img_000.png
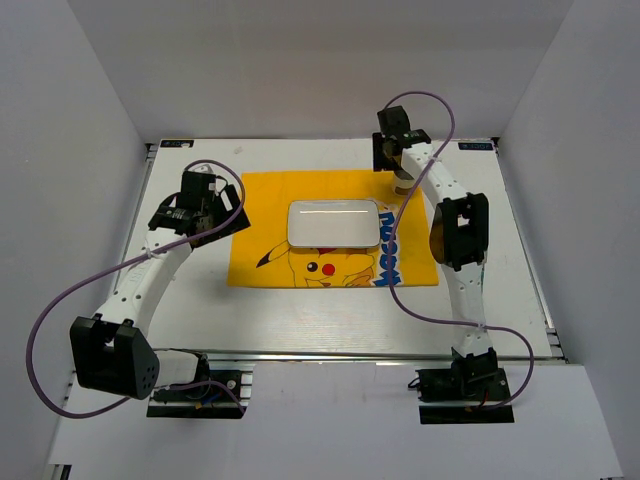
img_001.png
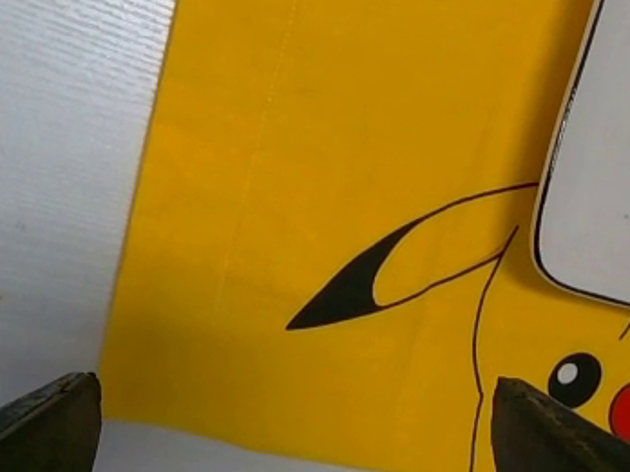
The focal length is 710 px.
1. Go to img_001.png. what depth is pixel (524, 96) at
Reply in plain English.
12.4 in or so.
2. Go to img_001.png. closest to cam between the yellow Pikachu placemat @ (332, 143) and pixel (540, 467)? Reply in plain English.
The nearer one is pixel (540, 467).
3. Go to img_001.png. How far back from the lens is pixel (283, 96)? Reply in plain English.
About 11.4 in from the camera.
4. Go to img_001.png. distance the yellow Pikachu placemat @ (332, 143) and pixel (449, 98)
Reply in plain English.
They're about 2.2 in apart.
